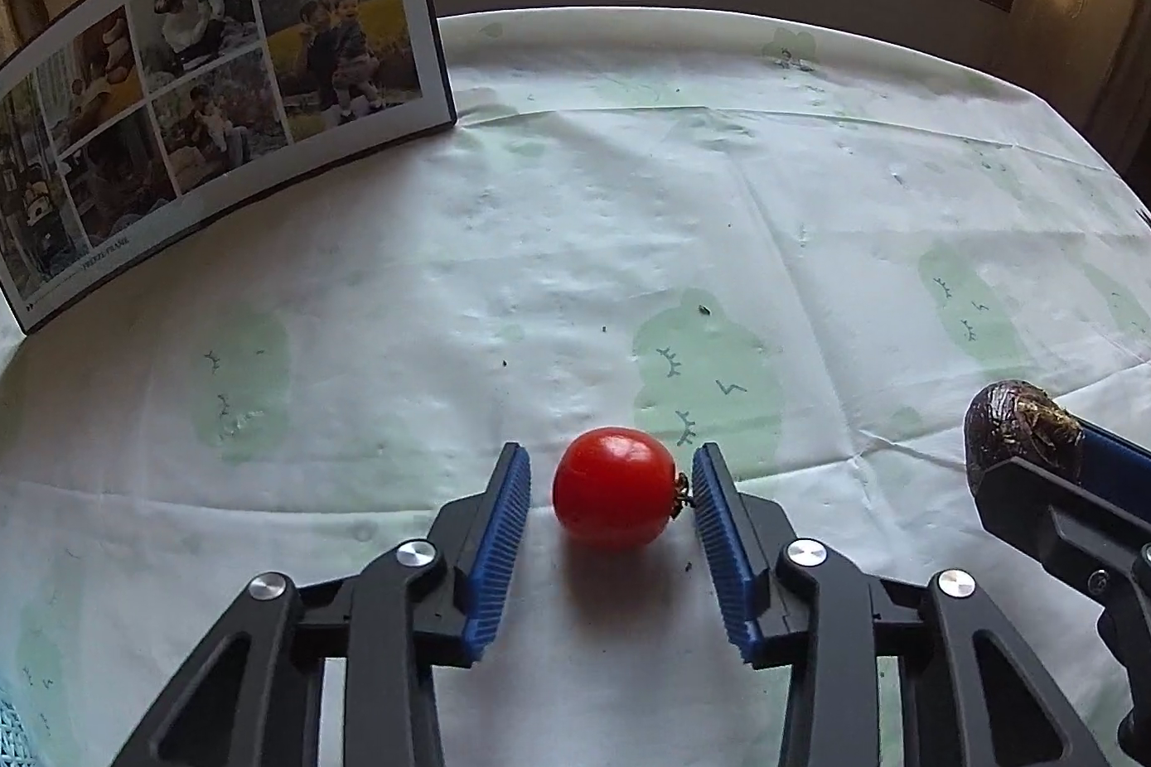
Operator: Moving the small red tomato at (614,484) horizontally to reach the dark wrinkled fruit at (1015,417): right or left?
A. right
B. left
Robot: A
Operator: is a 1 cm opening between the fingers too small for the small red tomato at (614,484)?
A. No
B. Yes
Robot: B
